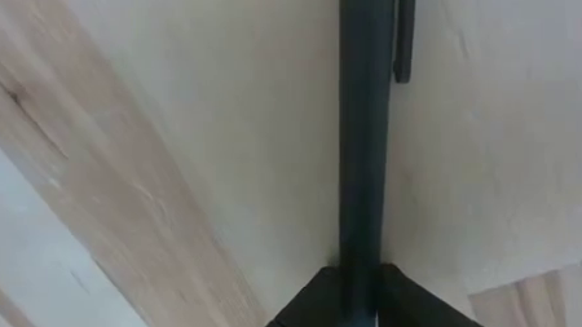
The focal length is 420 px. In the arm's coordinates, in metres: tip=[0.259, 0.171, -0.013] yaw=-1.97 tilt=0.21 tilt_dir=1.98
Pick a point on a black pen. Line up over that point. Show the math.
Black pen: pixel (362, 171)
Going straight down, the gripper lands at: (359, 283)
Error right in the picture ≈ 0.000 m
Error up in the picture ≈ 0.034 m
Picture right, in the arm's axes = (cos(yaw), sin(yaw)) = (cos(-1.97), sin(-1.97)) = (-0.389, -0.921)
Picture up, in the arm's axes = (-sin(yaw), cos(yaw)) = (0.921, -0.389)
Move = error right × picture right + error up × picture up = 0.000 × (-0.389, -0.921) + 0.034 × (0.921, -0.389) = (0.031, -0.013) m
Goal = tip + move = (0.259, 0.171) + (0.031, -0.013) = (0.290, 0.158) m
Distance to move = √(0.031² + (-0.013)²) = 0.034 m
Already lined up (within 0.02 m)? 0.034 ≥ 0.02, so no
